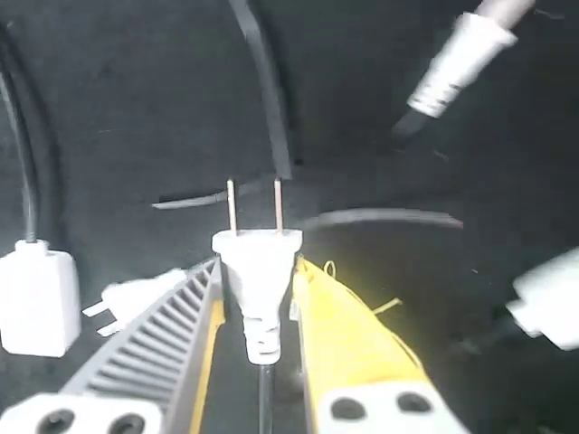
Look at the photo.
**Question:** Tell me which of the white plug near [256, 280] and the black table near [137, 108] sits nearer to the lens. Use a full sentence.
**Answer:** The white plug near [256, 280] and the black table near [137, 108] differ in depth, and the closer of them is the white plug.

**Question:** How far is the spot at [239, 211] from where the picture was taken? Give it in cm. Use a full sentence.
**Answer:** Looking through the camera, the spot at [239, 211] is about 20 centimetres away.

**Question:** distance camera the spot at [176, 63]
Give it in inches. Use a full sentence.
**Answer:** The camera sees the spot at [176, 63] at a depth of 7 inches.

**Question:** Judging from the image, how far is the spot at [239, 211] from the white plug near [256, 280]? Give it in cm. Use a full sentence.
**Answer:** The estimated distance from the white plug near [256, 280] to the spot at [239, 211] is 7 centimetres.

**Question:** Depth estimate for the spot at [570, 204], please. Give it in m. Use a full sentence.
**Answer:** Looking through the camera, the spot at [570, 204] is about 0.19 metres away.

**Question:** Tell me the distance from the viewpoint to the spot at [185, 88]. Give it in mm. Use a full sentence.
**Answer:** The distance from the camera to the spot at [185, 88] is 184 millimetres.

